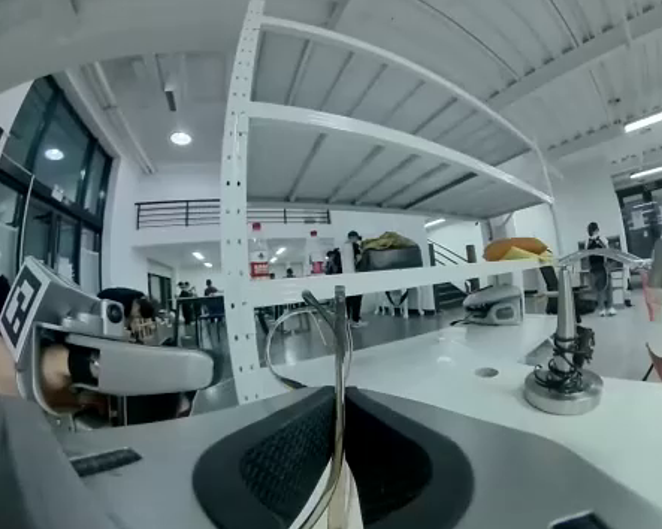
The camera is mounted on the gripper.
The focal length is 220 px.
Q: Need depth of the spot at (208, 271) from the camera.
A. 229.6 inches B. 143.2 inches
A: A
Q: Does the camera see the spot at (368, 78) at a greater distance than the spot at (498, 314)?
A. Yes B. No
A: B
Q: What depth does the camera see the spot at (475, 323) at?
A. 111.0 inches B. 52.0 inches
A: B
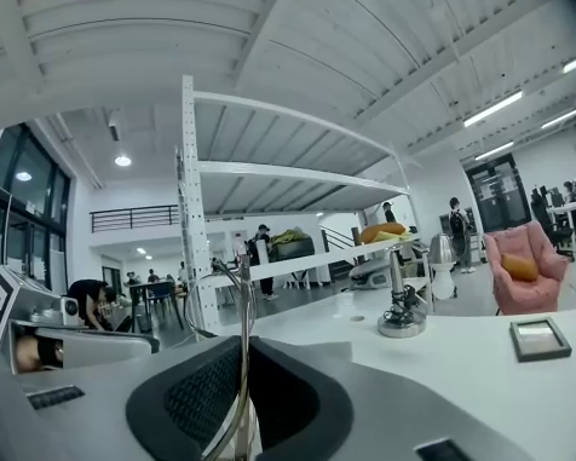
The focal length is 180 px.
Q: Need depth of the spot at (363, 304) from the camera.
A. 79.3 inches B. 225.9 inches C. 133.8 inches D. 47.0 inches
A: D
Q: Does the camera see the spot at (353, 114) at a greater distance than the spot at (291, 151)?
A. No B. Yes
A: B
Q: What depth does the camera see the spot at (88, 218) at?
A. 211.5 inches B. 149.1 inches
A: B
